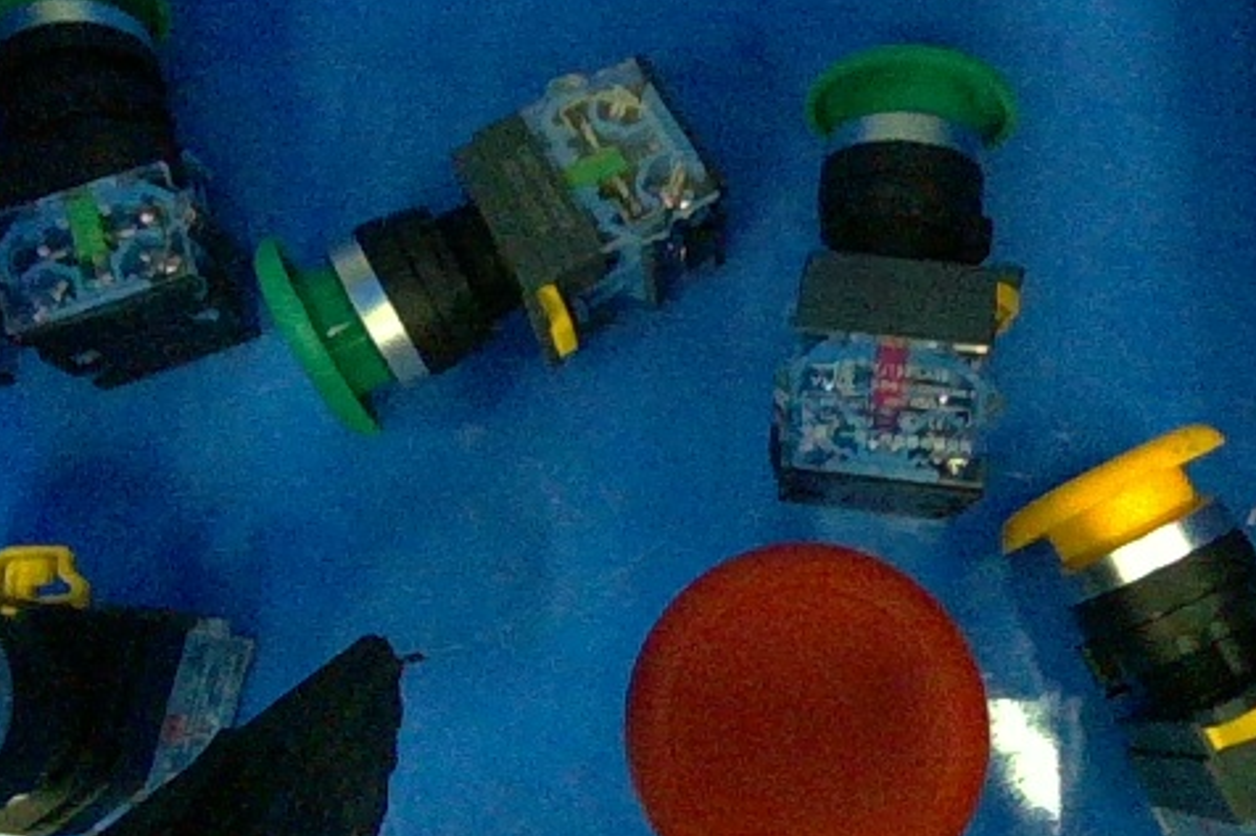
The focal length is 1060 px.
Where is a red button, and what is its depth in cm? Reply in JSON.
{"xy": [803, 726], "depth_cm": 11.0}
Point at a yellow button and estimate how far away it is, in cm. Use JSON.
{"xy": [1120, 507], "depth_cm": 16.1}
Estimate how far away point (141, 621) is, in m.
0.156
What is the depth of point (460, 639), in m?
0.189
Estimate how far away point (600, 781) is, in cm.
18.2
